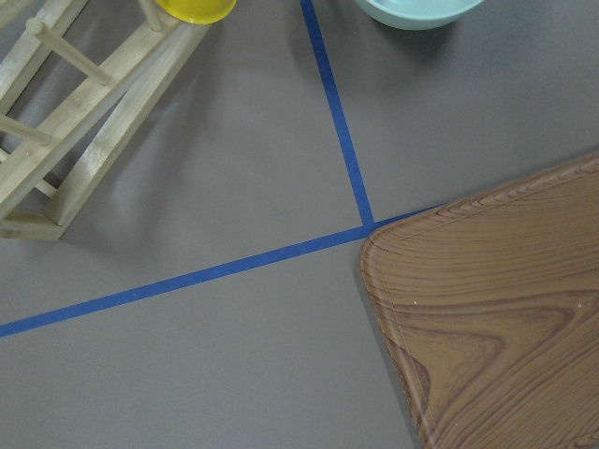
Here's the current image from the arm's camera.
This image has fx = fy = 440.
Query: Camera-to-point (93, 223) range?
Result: 37.0 centimetres
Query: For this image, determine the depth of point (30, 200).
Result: 37.0 centimetres
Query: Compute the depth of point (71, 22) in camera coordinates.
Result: 37.2 centimetres
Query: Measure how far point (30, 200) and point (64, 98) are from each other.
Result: 9.2 centimetres
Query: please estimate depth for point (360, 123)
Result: 36.7 centimetres
